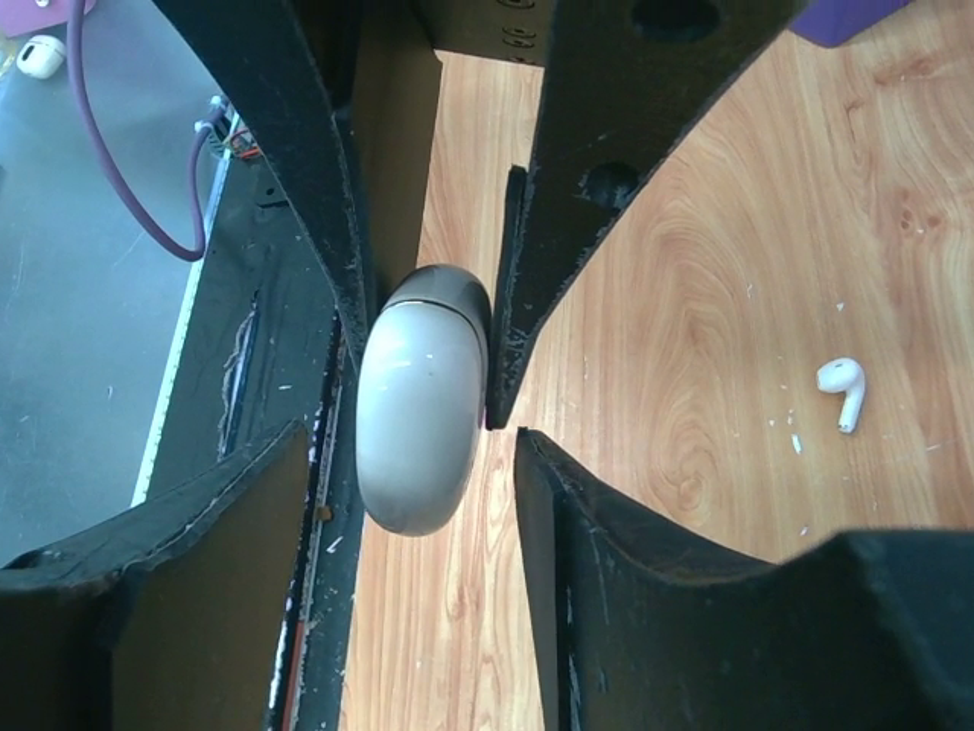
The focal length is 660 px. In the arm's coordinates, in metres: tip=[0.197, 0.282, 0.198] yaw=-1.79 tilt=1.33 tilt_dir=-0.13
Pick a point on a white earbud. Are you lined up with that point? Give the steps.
White earbud: pixel (842, 379)
Going straight down, the gripper lands at: (556, 558)
Error right in the picture ≈ 0.134 m
Error up in the picture ≈ 0.067 m
Picture right, in the arm's axes = (cos(yaw), sin(yaw)) = (cos(-1.79), sin(-1.79)) = (-0.217, -0.976)
Picture up, in the arm's axes = (-sin(yaw), cos(yaw)) = (0.976, -0.217)
Move = error right · picture right + error up · picture up = 0.134 · (-0.217, -0.976) + 0.067 · (0.976, -0.217) = (0.036, -0.145) m
Target = tip + move = (0.197, 0.282) + (0.036, -0.145) = (0.233, 0.137) m
Distance to move = √(0.036² + (-0.145)²) = 0.149 m
Lined up (within 0.02 m)? 0.149 ≥ 0.02, so no
